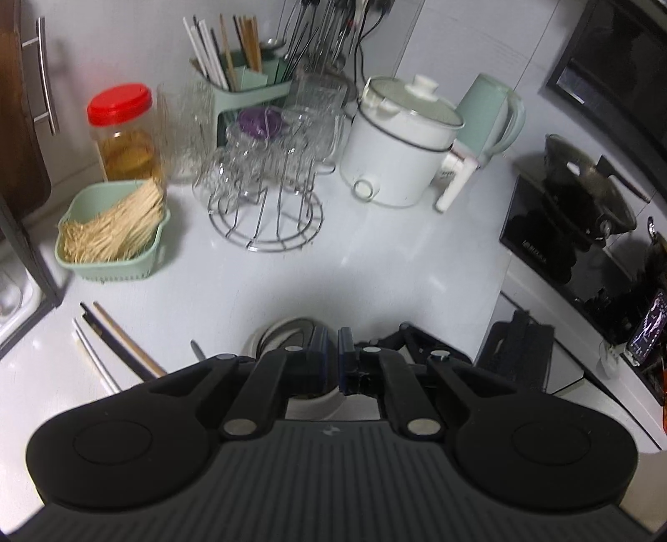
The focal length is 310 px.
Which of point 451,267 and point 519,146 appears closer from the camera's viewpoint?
point 451,267

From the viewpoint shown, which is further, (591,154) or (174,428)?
(591,154)

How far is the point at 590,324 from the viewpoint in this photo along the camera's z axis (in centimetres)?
50.7

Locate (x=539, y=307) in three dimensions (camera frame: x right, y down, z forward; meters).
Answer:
(0.402, 0.086, 0.511)

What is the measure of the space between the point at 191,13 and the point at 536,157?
1.047 meters

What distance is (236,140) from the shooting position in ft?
1.119

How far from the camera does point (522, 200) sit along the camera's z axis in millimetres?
720

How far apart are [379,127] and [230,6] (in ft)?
1.078

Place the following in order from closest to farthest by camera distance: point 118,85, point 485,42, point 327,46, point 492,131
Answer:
point 118,85 < point 327,46 < point 492,131 < point 485,42

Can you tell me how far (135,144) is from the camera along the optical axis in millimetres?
327

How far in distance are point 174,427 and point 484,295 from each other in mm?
500

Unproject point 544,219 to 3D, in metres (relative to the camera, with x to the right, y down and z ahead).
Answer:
(0.552, -0.114, 0.679)

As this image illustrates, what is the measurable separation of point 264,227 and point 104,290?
235mm

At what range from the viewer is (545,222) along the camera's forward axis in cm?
67.0

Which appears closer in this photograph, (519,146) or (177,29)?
(177,29)

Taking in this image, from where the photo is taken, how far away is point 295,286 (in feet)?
1.266

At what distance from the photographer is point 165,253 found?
361 mm

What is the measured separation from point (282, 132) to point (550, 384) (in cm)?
74.1

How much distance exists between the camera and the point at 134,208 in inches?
11.58

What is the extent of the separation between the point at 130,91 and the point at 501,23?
102.7cm

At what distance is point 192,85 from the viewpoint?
361 millimetres

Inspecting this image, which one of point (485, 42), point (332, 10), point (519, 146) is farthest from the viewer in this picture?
point (519, 146)

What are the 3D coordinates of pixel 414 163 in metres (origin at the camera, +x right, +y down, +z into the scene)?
(0.126, -0.153, 0.456)
